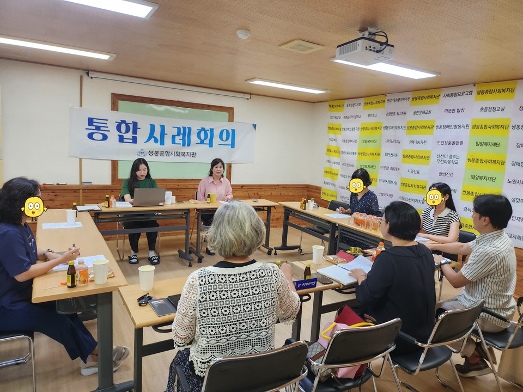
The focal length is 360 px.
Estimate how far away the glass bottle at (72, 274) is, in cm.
192.0
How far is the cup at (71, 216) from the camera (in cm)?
319.6
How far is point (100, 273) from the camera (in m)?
1.910
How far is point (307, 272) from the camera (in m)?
2.146
